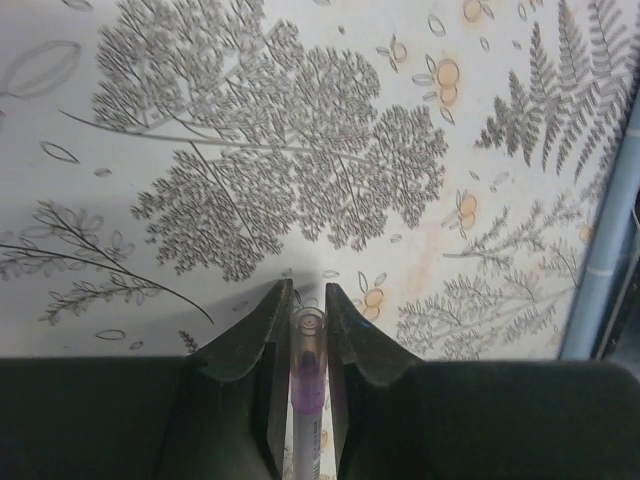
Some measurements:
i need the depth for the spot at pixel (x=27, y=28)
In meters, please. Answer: ~0.093 meters
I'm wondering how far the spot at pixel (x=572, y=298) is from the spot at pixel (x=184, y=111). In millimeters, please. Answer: ~259 millimeters
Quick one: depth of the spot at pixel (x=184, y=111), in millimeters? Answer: ~114 millimeters
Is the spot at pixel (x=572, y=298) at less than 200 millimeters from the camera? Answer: no
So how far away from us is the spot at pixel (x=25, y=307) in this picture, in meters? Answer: ~0.114 meters
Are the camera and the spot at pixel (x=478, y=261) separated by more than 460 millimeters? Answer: no
